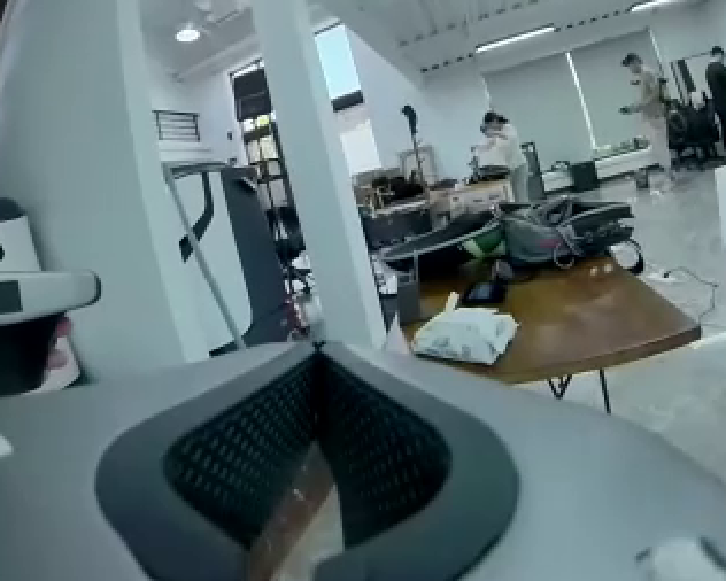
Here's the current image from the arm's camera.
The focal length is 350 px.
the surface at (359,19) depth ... 274 cm
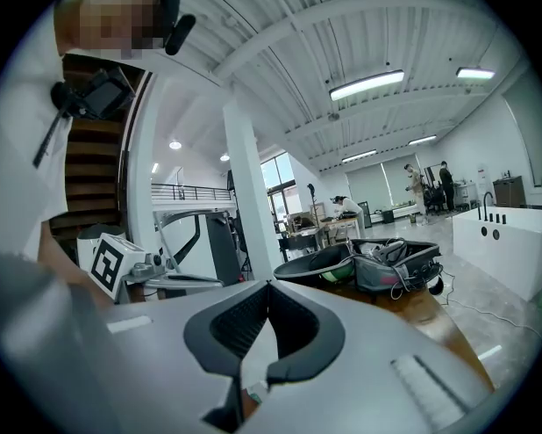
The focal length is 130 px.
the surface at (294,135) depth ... 257 cm
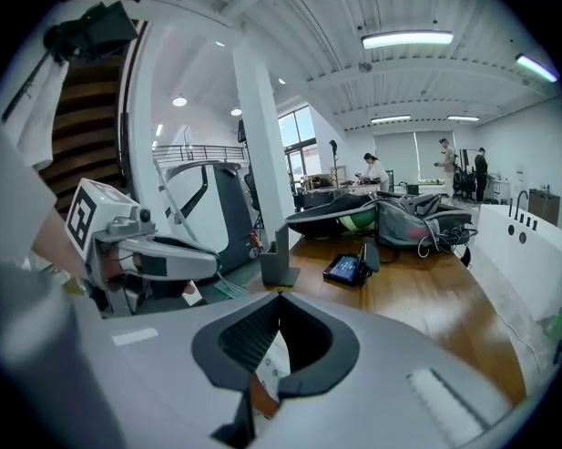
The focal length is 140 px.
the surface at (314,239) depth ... 61 cm
